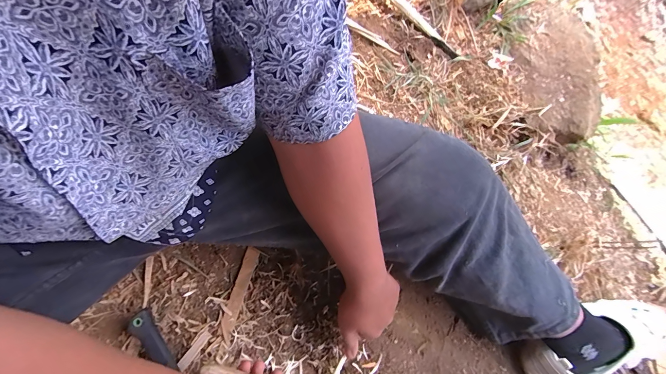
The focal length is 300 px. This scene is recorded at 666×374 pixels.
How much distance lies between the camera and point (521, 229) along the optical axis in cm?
43.1

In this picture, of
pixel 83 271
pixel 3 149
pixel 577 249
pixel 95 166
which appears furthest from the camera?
pixel 577 249

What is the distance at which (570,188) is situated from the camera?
79.6 cm

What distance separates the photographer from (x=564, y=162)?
2.648ft

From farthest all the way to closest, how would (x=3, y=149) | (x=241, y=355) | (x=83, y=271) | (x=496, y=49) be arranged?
(x=496, y=49) → (x=241, y=355) → (x=83, y=271) → (x=3, y=149)

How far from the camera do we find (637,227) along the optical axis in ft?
3.06

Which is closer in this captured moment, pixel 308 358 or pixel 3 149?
pixel 3 149

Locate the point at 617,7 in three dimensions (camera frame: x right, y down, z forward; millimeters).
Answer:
(1448, -916, 1541)

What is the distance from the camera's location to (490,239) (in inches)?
15.57

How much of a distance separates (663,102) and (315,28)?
186.1 centimetres

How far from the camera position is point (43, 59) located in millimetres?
175

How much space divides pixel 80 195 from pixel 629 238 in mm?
1284

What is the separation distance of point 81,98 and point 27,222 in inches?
3.95

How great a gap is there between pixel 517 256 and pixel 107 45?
0.49 metres

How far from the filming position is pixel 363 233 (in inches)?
12.95

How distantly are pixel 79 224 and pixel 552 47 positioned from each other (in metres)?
0.99

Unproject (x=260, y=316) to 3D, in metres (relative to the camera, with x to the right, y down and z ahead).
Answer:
(-0.115, 0.205, 0.480)

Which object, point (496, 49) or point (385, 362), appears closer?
point (385, 362)

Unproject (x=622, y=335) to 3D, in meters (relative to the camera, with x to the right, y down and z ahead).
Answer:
(0.489, 0.252, 0.512)

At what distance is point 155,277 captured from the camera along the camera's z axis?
48.5 centimetres

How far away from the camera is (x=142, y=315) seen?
44.2cm

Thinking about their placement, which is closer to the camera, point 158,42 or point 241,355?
point 158,42

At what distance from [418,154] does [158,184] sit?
0.27m
